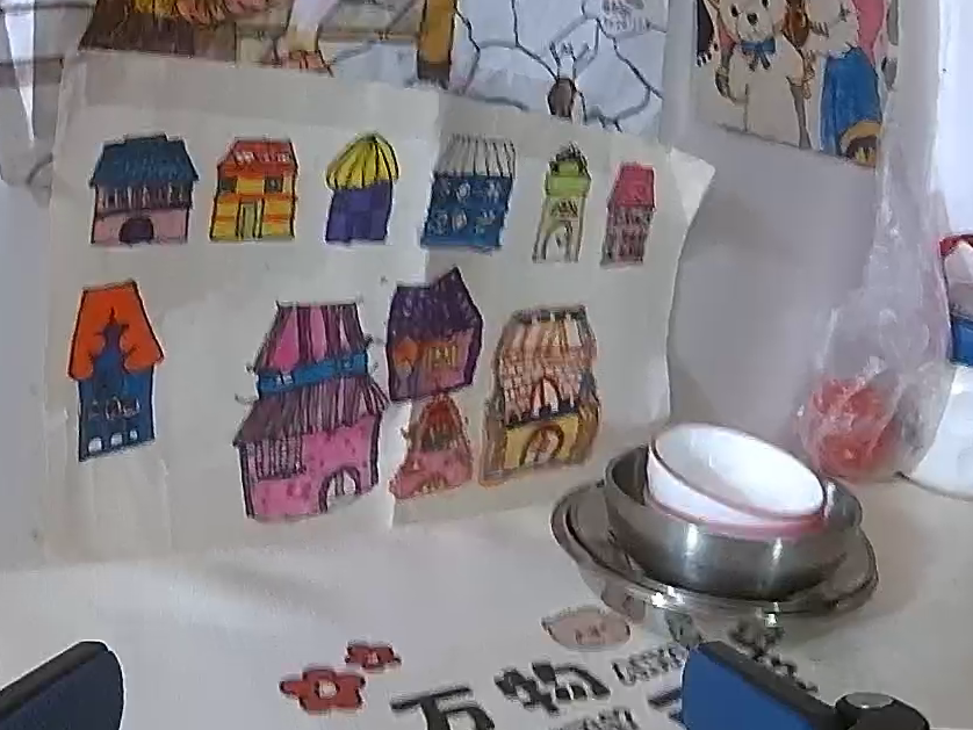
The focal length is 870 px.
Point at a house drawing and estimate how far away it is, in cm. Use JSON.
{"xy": [305, 445], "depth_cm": 43.6}
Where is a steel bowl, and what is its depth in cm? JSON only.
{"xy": [685, 555], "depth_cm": 36.2}
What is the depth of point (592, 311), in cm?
50.3
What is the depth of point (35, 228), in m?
0.341
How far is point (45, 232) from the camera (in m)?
0.344
